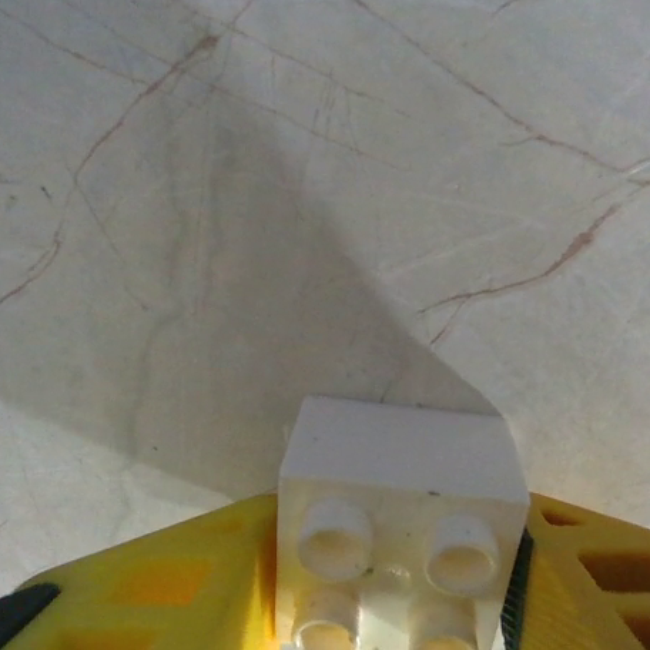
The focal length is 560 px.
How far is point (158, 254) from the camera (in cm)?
7.9
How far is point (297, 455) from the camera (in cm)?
7.4
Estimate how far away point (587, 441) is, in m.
0.087
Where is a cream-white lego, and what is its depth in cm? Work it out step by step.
Location: (405, 502)
Edge pixels: (278, 523), (520, 532)
Span in pixels = sqrt((520 - 278)^2 + (532 - 523)^2) = 242 px
Real span ≈ 3.1 cm
Depth = focal length * real span / span in pixels = 560 * 3.1 / 242 = 7.2 cm
